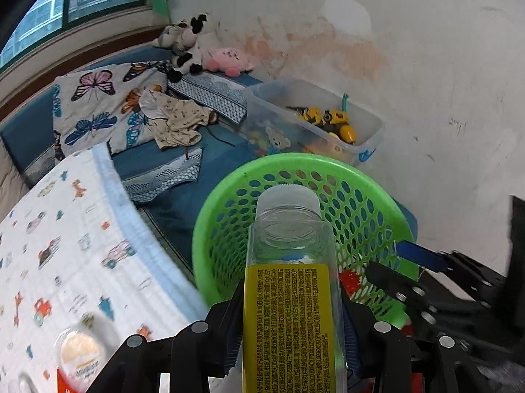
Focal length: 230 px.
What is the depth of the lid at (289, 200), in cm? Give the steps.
Physical size ~ 3.4 cm
Edges: (257, 200), (319, 201)
Size in pixels = sqrt((319 - 257)**2 + (201 - 200)**2) = 62 px
Distance = focal length * physical size / size in pixels = 230 * 3.4 / 62 = 12.6 cm
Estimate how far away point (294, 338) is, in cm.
8.0
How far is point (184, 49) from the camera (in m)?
0.77
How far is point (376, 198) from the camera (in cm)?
29.9
